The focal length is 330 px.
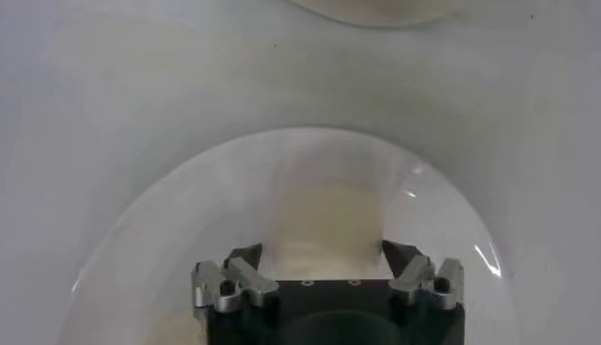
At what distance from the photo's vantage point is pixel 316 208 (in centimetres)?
23.2

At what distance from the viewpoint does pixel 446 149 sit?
0.840ft

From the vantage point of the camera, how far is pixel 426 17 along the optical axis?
248 mm

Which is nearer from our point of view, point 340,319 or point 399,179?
point 340,319

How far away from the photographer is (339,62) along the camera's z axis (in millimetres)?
246

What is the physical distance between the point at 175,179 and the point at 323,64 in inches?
5.25

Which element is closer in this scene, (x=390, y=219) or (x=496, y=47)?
(x=390, y=219)

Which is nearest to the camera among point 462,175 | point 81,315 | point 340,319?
point 340,319

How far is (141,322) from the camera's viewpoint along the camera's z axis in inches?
8.49

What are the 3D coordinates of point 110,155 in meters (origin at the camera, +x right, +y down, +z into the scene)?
(-0.128, -0.012, 0.222)

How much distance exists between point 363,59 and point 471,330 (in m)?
0.219

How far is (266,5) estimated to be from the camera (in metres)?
0.239

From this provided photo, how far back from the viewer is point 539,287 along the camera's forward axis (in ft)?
0.868

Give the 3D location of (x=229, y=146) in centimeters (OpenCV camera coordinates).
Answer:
(-4.4, -1.6, 20.5)

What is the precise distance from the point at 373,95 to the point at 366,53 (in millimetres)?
32

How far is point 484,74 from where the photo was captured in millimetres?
263

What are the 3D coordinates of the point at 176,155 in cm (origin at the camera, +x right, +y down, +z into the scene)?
(-8.5, -1.2, 22.7)

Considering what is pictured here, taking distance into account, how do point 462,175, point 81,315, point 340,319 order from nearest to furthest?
point 340,319 → point 81,315 → point 462,175

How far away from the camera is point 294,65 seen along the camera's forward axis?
0.791 feet

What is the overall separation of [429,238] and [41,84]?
28.5cm

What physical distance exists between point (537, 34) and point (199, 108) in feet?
0.934

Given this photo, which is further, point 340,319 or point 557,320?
point 557,320

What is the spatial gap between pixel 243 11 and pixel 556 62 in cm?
26.4
